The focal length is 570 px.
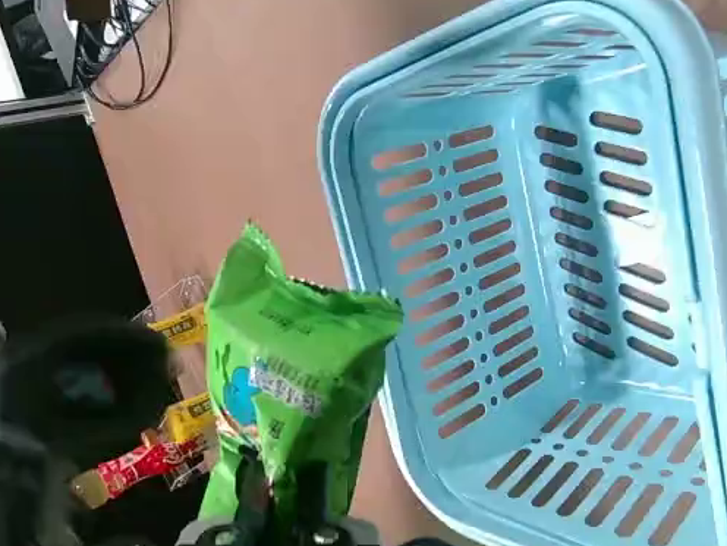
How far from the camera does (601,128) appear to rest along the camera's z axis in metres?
0.422

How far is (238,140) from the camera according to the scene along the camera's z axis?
809 mm

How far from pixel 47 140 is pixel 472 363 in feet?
3.716

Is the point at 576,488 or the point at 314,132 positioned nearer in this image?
the point at 576,488

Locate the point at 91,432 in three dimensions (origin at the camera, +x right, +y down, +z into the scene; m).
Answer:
(-0.086, 0.050, 0.171)

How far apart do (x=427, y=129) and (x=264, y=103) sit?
380mm

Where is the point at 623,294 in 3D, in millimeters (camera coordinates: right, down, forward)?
(200, 17, 450)

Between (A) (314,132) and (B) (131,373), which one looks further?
(A) (314,132)

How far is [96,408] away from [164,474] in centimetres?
91.6

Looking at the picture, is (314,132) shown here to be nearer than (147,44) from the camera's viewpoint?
Yes

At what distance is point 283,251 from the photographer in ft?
2.658

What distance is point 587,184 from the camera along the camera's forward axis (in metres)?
0.444

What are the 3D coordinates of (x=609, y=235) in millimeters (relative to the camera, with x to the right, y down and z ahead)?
(185, -28, 444)

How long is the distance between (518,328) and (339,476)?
1.206 ft

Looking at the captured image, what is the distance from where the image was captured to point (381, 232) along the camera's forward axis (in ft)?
1.313

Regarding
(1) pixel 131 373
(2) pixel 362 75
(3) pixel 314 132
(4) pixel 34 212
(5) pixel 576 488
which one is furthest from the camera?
(4) pixel 34 212

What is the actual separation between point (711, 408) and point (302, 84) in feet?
1.793

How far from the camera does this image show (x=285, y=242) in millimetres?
800

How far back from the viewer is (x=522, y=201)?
479 mm

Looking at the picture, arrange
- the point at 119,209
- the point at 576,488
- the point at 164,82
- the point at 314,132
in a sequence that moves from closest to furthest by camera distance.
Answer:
the point at 576,488 → the point at 314,132 → the point at 164,82 → the point at 119,209

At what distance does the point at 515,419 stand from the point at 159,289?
990 mm

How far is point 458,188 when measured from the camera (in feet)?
1.445

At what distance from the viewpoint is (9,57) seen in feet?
5.774
